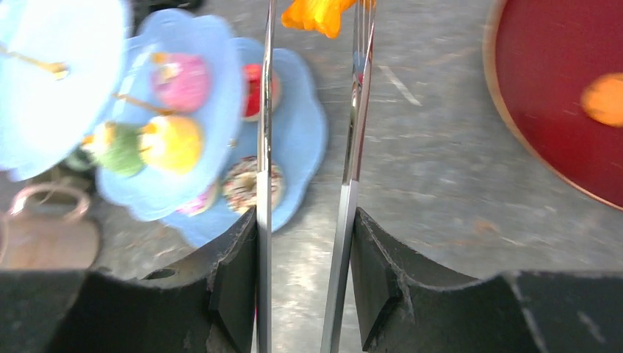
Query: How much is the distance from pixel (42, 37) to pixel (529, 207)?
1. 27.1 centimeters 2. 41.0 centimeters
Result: 2
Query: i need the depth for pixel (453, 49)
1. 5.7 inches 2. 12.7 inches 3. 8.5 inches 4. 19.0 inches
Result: 2
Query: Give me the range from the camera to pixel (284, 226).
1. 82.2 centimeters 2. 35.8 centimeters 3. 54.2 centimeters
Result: 2
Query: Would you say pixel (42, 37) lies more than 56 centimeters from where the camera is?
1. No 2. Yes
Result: 1
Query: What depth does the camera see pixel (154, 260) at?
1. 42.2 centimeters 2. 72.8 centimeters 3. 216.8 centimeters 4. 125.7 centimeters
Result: 1
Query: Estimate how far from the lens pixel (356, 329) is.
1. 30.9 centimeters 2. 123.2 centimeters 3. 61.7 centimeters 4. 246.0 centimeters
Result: 1
